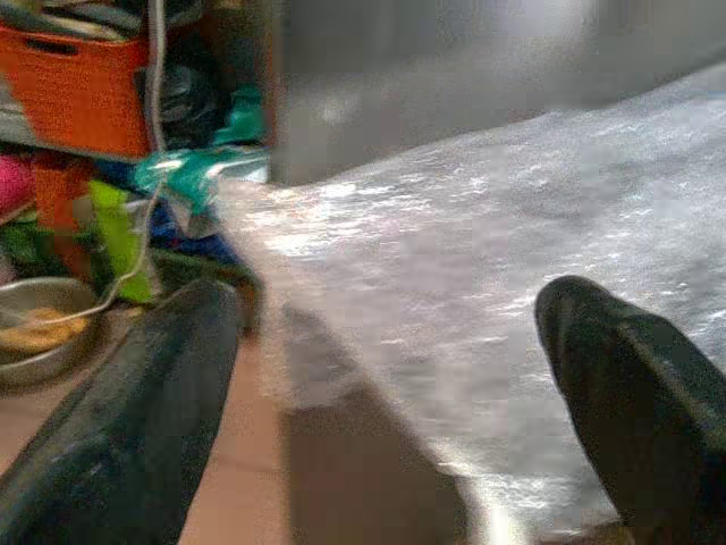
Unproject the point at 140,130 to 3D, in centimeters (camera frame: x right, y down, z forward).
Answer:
(-40.9, -25.3, 84.2)

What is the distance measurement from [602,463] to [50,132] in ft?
3.457

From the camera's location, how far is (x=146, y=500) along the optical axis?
62 mm

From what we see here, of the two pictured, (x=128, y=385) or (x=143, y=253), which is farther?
(x=143, y=253)

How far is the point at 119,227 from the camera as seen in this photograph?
96.9 cm

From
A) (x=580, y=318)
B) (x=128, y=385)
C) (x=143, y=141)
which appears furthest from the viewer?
(x=143, y=141)

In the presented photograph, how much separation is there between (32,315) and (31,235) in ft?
0.585

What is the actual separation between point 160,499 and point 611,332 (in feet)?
0.239

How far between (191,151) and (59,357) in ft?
1.646

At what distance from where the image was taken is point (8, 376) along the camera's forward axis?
0.900 metres

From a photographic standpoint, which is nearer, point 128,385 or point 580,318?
point 128,385

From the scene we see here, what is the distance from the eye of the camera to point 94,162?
0.941m

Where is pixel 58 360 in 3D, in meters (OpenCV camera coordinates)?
(-0.618, 0.190, 0.929)

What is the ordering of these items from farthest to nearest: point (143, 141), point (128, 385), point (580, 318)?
point (143, 141) > point (580, 318) > point (128, 385)

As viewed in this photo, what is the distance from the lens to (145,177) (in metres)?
0.839

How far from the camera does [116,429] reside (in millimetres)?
57

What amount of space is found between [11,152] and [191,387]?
45.29 inches

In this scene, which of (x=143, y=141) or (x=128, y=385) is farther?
(x=143, y=141)

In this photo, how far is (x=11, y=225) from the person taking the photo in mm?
987

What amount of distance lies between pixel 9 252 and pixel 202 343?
123.9cm

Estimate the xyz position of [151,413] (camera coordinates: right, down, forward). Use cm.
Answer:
(-2.8, 2.0, 6.1)

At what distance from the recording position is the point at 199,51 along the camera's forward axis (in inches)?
34.44

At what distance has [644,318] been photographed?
0.242 ft
